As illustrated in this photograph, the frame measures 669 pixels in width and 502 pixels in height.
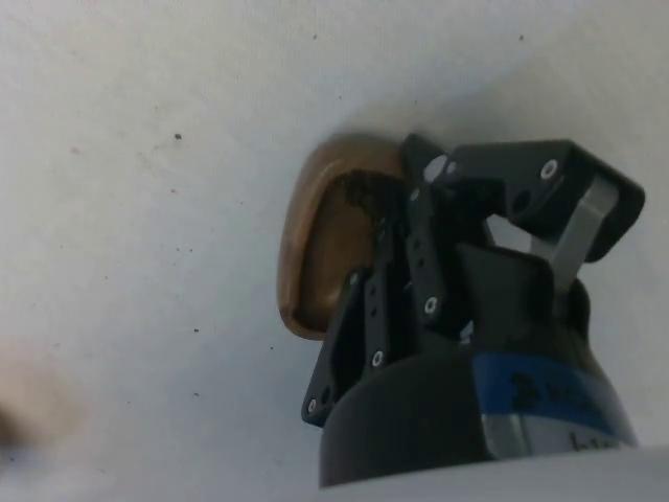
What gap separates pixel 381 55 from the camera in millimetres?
239

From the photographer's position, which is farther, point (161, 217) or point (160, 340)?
point (160, 340)

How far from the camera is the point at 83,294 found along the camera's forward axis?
0.338 meters

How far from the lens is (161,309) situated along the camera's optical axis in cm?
34.3

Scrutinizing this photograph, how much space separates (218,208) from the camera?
0.963 ft

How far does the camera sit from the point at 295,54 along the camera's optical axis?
0.791 feet

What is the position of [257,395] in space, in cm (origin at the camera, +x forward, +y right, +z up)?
(39.2, -4.9, -8.2)

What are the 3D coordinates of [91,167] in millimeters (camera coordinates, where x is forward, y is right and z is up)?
(283, -108, 42)

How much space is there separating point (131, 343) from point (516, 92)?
24.7 cm

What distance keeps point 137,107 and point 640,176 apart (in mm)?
210

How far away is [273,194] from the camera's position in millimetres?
286

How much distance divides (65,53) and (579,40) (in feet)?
0.631

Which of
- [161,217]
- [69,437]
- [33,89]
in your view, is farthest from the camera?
[69,437]

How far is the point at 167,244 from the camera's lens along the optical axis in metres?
0.311

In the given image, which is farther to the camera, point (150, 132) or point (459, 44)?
point (150, 132)

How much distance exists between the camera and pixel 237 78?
24.9 cm

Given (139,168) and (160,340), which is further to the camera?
(160,340)

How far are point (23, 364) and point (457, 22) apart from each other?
313 millimetres

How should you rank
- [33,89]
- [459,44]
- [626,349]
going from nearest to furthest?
1. [459,44]
2. [33,89]
3. [626,349]

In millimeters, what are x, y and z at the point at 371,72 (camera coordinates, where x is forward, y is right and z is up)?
(244, 13, 73)

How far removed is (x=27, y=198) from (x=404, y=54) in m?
0.184

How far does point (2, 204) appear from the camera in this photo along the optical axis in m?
0.300

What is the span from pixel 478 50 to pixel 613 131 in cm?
6.6
